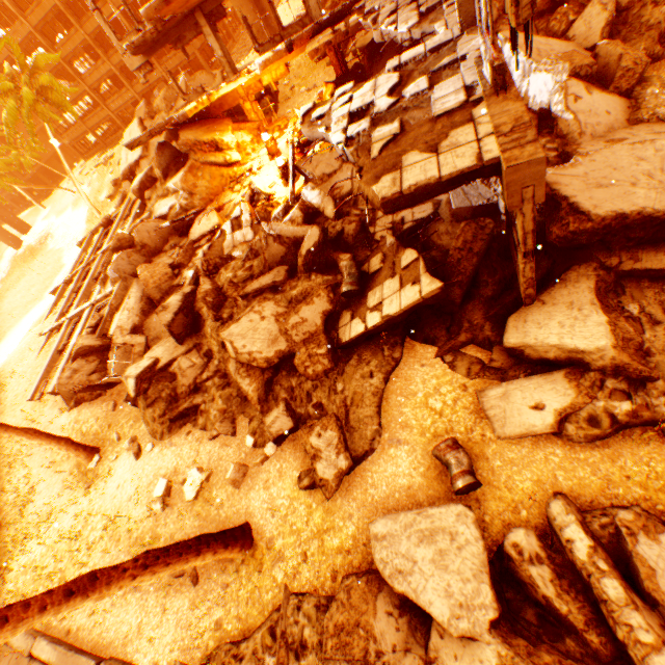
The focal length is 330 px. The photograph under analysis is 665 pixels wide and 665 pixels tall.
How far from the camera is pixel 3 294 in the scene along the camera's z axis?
42938 millimetres

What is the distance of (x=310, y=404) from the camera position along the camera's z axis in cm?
823

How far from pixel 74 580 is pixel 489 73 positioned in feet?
33.6

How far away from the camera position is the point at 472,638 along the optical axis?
14.5 ft

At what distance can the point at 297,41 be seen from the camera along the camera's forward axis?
12.0 meters

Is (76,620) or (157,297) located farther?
(157,297)

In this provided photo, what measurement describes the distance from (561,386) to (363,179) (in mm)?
5082

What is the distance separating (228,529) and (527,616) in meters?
5.53

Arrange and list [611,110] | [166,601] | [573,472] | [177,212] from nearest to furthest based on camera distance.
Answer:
[573,472]
[166,601]
[611,110]
[177,212]

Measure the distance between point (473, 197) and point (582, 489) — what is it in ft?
20.7

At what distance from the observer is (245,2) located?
78.2 ft

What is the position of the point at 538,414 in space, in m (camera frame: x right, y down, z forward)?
(3.72, 1.47, 5.99)

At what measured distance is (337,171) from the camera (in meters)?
11.6

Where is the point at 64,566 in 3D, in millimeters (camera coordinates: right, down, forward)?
(-7714, 6755, 9586)

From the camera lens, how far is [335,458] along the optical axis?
6.91 m

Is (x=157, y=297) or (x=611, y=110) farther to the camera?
(x=157, y=297)

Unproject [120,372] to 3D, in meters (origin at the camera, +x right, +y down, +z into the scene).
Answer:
(-8.82, 1.66, 13.80)

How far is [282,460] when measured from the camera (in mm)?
7820

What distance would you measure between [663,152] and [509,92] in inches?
148

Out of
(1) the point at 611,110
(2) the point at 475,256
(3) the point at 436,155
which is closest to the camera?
(3) the point at 436,155

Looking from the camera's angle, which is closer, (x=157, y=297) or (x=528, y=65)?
(x=528, y=65)

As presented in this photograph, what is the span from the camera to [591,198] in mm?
5789

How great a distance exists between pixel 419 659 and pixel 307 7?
69.8 ft
